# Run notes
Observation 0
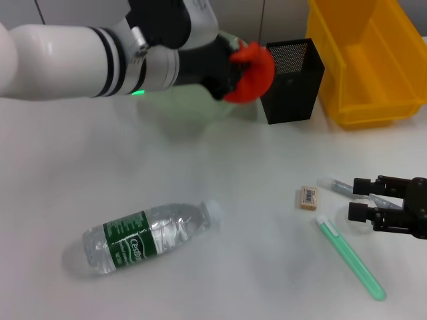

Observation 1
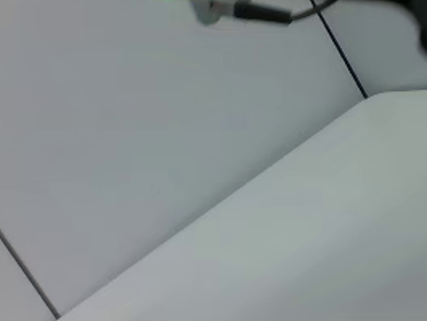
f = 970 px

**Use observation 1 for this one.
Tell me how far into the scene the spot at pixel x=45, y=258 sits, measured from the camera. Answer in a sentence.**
The camera is 37.0 inches from the spot at pixel x=45, y=258.

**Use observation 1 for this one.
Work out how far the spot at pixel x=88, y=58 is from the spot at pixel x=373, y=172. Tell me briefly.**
About 11.8 inches apart.

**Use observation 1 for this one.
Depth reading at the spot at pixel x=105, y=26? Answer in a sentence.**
I'd estimate 37.2 inches.

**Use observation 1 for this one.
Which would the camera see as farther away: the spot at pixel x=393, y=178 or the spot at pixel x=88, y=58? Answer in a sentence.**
My answer is the spot at pixel x=88, y=58.

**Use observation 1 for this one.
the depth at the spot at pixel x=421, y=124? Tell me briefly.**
Roughly 34.0 inches from the viewpoint.

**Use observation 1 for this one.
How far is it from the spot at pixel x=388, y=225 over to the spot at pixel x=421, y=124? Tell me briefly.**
About 7.4 inches.

